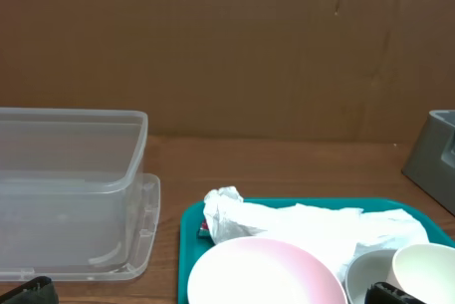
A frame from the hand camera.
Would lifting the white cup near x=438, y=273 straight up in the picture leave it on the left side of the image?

no

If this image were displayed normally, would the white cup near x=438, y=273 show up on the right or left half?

right

